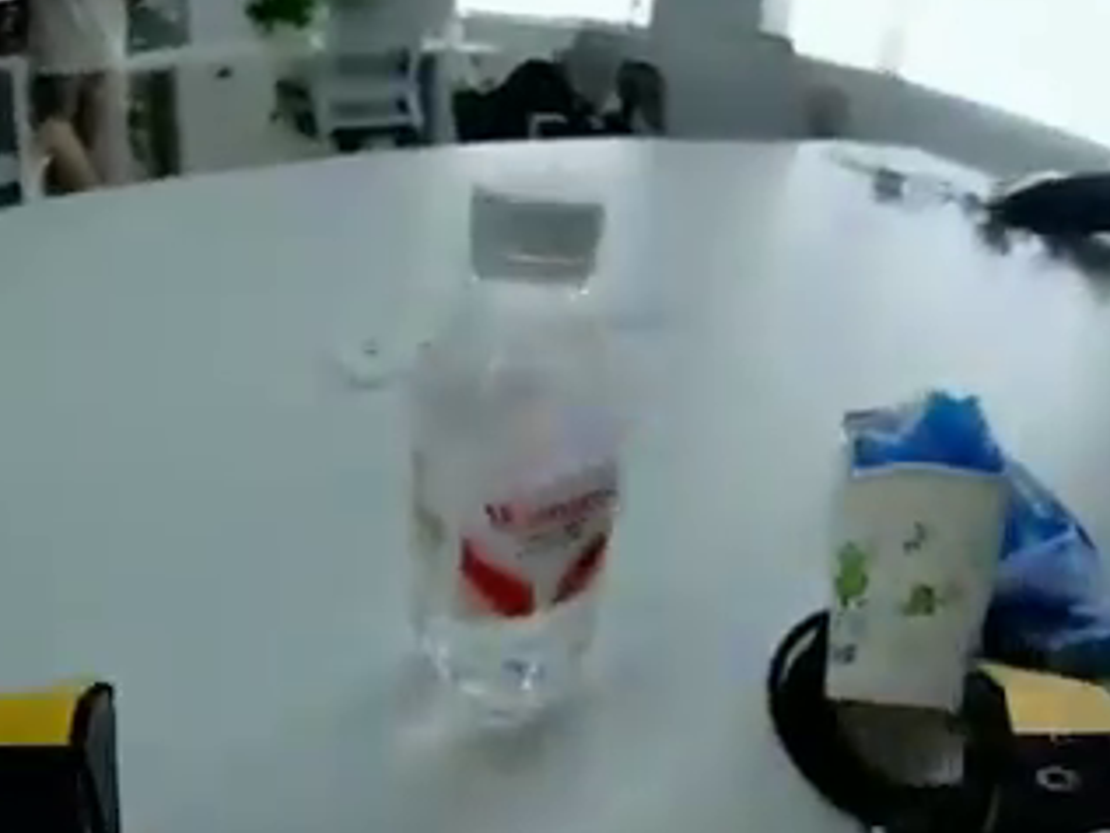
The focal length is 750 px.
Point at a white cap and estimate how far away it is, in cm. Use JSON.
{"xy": [519, 236], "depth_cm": 16.7}
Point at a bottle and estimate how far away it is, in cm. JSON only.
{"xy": [519, 435], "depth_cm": 17.9}
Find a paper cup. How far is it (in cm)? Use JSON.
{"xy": [915, 526], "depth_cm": 22.1}
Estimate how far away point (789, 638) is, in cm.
27.5
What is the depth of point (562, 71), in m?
2.601
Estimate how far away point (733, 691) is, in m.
0.256
